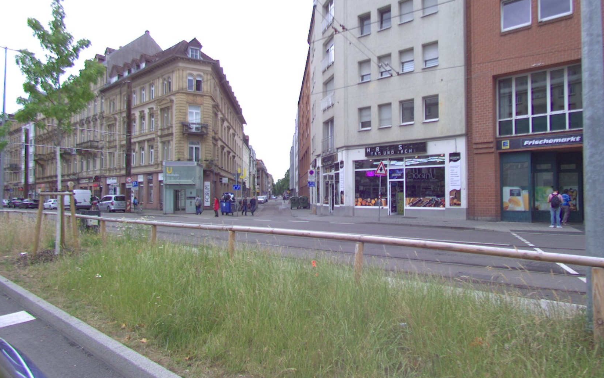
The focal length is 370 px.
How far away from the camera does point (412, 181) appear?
90.5ft

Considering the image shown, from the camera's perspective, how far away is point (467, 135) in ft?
63.0

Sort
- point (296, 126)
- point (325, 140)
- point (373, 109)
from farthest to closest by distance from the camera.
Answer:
point (296, 126), point (325, 140), point (373, 109)

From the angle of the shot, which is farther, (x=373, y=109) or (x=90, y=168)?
(x=90, y=168)

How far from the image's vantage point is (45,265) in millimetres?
7044

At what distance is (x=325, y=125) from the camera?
91.9ft

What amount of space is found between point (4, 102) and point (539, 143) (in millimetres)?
26075

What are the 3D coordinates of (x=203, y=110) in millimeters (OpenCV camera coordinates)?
(-10408, -8066, 39235)

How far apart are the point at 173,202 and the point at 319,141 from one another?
13966 mm

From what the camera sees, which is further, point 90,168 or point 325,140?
point 90,168

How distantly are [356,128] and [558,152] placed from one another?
36.5 ft

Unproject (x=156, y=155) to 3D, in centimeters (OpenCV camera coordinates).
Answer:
(-1597, -357, 4091)

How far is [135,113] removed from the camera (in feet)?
147

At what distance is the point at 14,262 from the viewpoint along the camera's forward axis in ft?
25.1

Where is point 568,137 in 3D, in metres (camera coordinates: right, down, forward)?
(12.28, -2.31, 16.34)

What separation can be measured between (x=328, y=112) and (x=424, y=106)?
25.3 ft

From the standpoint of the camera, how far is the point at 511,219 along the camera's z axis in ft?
59.6

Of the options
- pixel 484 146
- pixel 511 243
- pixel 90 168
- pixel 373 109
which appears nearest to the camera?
pixel 511 243

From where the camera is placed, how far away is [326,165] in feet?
88.2

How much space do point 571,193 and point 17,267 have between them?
21.9m

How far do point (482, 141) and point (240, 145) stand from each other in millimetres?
55073

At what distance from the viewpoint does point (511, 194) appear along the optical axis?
59.7 feet

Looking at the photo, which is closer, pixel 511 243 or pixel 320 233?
pixel 511 243
